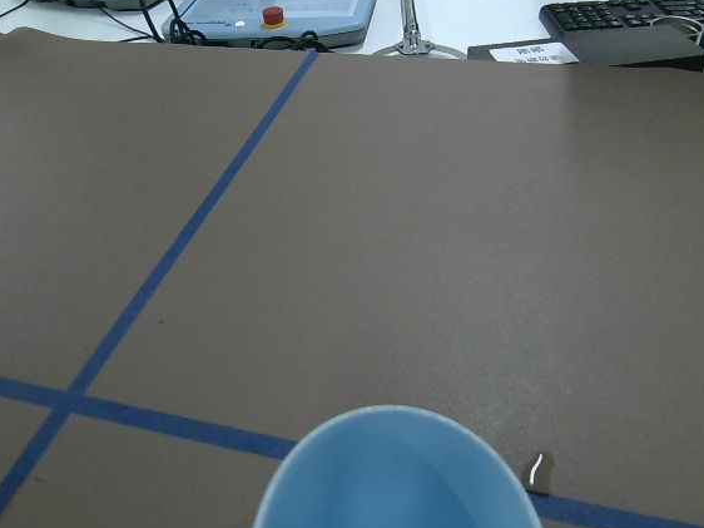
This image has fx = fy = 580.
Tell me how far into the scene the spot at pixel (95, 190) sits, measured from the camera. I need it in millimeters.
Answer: 408 millimeters
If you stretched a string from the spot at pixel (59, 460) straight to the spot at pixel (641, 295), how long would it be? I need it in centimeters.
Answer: 29.9 centimeters
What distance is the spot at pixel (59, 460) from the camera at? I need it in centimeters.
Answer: 25.9 centimeters
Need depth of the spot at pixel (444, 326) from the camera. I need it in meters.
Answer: 0.302 meters
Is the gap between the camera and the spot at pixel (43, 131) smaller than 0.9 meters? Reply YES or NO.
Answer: YES
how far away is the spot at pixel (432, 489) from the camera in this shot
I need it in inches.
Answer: 6.8 inches
